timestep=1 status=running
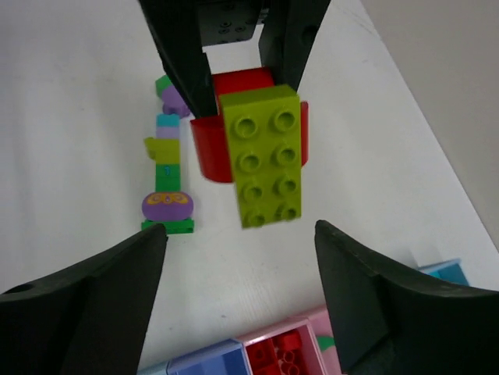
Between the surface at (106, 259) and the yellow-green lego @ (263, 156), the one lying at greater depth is the yellow-green lego @ (263, 156).
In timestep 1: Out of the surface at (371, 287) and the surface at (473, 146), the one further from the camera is the surface at (473, 146).
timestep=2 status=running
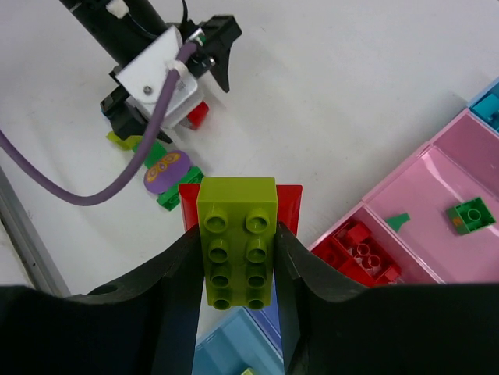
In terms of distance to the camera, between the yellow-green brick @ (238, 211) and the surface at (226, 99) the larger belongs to the surface at (226, 99).
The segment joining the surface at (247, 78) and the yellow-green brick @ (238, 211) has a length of 0.355 m.
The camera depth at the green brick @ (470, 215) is 0.335 m.
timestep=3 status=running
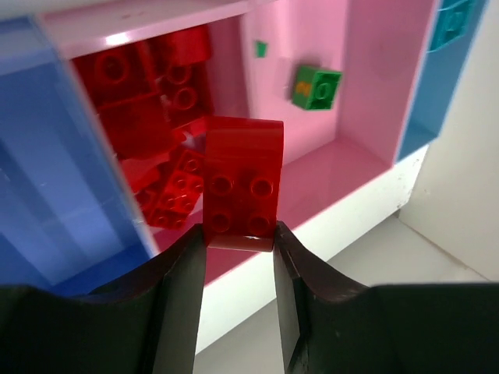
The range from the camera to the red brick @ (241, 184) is 0.128 m.
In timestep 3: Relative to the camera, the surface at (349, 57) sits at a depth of 0.269 m.
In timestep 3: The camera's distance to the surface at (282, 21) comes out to 0.218 m.
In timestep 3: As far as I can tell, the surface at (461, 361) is 0.029 m from the camera.
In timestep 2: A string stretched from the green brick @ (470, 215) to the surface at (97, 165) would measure 0.464 m.
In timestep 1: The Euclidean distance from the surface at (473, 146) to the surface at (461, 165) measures 0.039 m.
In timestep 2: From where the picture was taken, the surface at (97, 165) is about 0.420 m away.
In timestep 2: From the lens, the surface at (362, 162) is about 0.383 m away.
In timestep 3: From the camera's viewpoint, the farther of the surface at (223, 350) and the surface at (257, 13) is the surface at (223, 350).
